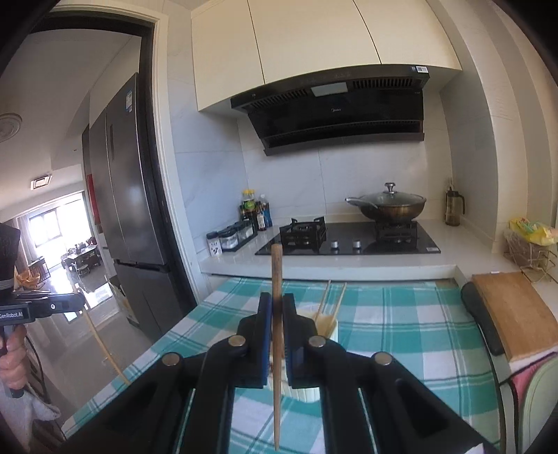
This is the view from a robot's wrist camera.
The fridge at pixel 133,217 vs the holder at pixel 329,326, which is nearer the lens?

holder

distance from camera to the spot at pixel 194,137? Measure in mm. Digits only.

889

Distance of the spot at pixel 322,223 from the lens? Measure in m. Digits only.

1.028

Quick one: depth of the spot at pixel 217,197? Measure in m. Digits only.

1.070

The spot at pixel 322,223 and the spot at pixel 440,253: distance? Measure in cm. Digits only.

57.5

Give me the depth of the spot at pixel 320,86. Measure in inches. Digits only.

28.1

